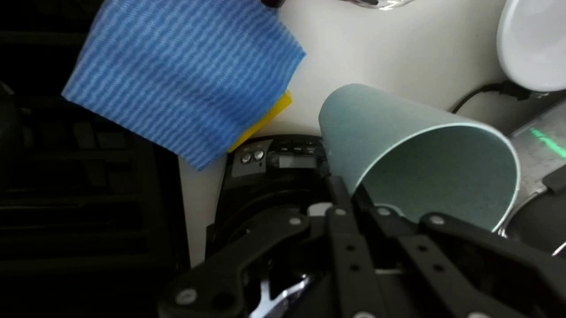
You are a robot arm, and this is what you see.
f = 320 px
**Question:** Report the depth value at the near-upright blue-green cup seen at (385, 127). I need it in millimetres. Format: JSON
**Answer:** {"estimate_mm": 154}

**Question:** What distance separates pixel (147, 213) from the camera in millimetres? Format: JSON
**Answer:** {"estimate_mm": 349}

**Question:** Give me the range from the camera to pixel (389, 35). I need it in millimetres. Format: JSON
**Answer:** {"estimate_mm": 309}

**Question:** Between pixel (192, 99) and pixel (466, 99), which is nearer the lens? Format: JSON
**Answer:** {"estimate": "pixel (192, 99)"}

**Question:** Distance of the near-upright blue-green cup seen at (385, 127) relative to pixel (147, 213) in millimetres? Format: JSON
**Answer:** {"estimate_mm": 286}

**Question:** How far is it from pixel (192, 99) over to pixel (389, 35) in millimetres? Format: JSON
**Answer:** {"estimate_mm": 193}

**Question:** Calculate the distance from pixel (431, 145) to pixel (466, 99). I need it in millimetres. Format: JSON
**Answer:** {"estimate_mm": 190}

